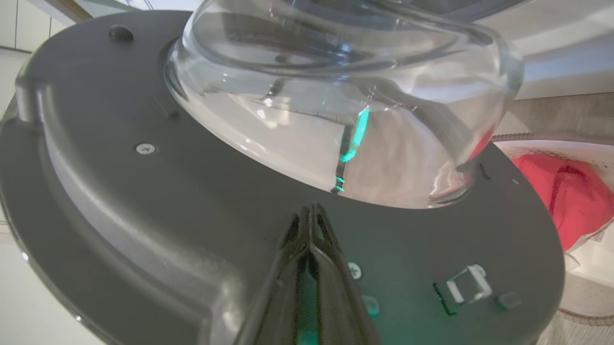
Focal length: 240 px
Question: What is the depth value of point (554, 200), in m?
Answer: 0.364

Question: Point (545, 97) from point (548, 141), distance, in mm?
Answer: 177

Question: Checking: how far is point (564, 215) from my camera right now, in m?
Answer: 0.356

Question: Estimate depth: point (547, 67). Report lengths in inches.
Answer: 13.3

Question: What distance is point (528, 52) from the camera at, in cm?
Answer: 30.8

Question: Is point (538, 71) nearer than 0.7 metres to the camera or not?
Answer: yes

